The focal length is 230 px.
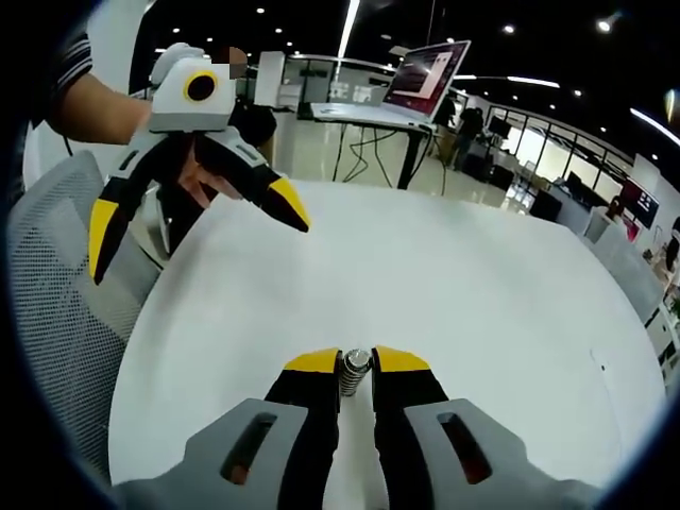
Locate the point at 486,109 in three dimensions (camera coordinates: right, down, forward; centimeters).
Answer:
(346.8, -357.7, 408.5)

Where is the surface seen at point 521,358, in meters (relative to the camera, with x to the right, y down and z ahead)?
(0.184, 0.115, 0.167)

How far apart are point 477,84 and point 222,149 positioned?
6.462 meters

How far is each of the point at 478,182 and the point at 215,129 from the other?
16.644 ft

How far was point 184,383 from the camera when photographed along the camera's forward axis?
0.369 ft

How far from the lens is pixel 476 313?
21.5cm

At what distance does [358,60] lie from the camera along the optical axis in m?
3.818

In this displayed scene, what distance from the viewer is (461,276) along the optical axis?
26.5 cm

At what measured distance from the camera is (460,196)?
3.118 metres

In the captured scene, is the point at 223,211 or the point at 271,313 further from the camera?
the point at 223,211

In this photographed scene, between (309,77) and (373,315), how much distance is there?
560.0cm

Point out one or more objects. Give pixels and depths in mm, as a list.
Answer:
- small spring [355,371]: 108 mm

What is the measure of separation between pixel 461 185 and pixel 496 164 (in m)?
1.390

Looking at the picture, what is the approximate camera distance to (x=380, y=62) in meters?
3.843

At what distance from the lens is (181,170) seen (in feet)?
0.527

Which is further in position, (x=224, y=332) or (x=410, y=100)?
(x=410, y=100)

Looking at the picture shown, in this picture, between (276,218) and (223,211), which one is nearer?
(276,218)

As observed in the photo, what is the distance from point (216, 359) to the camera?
5.40 inches
